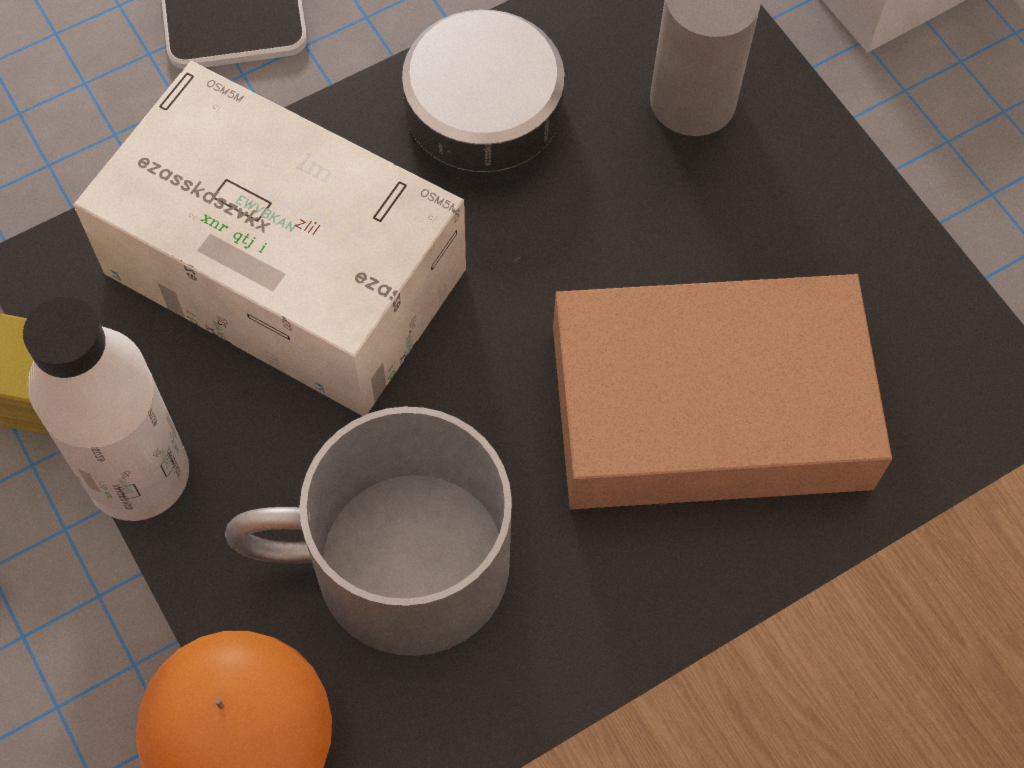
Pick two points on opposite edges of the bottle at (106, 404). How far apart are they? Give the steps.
True span ≈ 4.8 cm
Edge pixels: (49, 433), (154, 381)
Span in pixels = √((154 - 49)² + (433 - 381)²) = 117 px
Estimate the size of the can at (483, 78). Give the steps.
True span ≈ 8.7 cm
Edge pixels: (483, 10), (483, 171)
Span in pixels = 171 - 10 = 161 px
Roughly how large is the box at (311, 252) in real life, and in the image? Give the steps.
True span ≈ 17.2 cm
Edge pixels: (120, 147), (431, 318)
Span in pixels = √((431 - 120)² + (318 - 147)²) = 355 px
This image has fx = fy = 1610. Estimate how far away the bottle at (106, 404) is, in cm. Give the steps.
Depth = focal length · true span / span in pixels = 1610 · 4.8 / 117 = 66.1 cm
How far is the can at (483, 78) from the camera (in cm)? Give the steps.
Depth = focal length · true span / span in pixels = 1610 · 8.7 / 161 = 87.0 cm
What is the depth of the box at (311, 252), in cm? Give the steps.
Depth = focal length · true span / span in pixels = 1610 · 17.2 / 355 = 78.0 cm
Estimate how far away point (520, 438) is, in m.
0.789
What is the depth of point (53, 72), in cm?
87.8
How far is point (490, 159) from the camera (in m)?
0.838
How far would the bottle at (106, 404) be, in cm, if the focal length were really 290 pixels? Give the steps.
Depth = focal length · true span / span in pixels = 290 · 4.8 / 117 = 11.9 cm
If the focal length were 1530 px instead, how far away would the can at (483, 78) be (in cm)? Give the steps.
Depth = focal length · true span / span in pixels = 1530 · 8.7 / 161 = 82.7 cm
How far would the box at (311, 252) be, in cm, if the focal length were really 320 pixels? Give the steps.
Depth = focal length · true span / span in pixels = 320 · 17.2 / 355 = 15.5 cm
